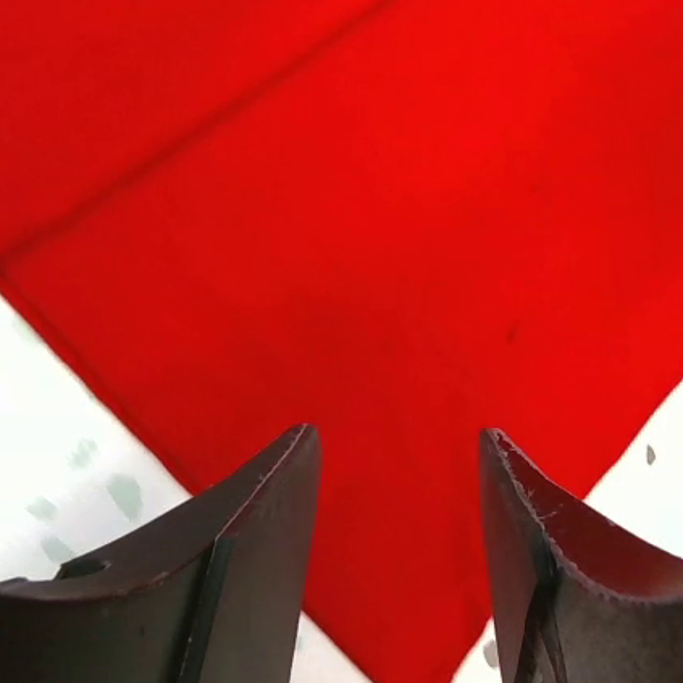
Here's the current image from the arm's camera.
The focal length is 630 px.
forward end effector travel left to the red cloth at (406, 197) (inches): 5.8
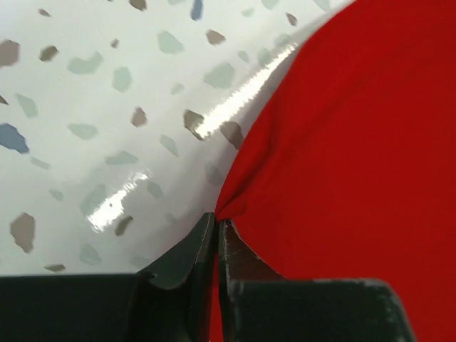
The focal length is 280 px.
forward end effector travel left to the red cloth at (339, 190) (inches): 1.3
